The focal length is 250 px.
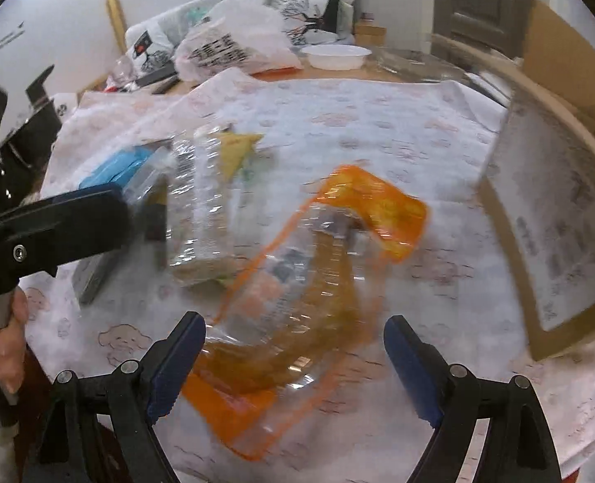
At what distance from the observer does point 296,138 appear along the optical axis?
241 mm

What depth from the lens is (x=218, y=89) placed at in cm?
32.4

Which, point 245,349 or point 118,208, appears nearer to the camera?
point 118,208

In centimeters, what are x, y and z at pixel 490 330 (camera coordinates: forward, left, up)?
(11.2, -11.5, -5.2)

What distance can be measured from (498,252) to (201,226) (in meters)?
0.202

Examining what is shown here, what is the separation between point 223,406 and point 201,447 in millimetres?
27

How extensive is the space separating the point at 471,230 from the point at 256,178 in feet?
0.575

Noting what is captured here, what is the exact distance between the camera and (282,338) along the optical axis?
4.67 inches

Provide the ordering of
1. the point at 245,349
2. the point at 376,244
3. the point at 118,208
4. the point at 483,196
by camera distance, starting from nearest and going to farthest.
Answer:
the point at 118,208
the point at 245,349
the point at 376,244
the point at 483,196

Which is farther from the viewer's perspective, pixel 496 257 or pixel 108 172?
pixel 108 172

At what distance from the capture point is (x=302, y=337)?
11.9 centimetres

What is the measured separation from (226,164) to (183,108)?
19.8 cm

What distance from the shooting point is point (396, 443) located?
0.278 feet

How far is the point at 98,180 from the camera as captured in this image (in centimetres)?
17.0

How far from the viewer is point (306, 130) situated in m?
0.249

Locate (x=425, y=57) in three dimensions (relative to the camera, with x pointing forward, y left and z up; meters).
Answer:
(0.405, -0.289, 0.416)

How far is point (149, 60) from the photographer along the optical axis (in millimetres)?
1245
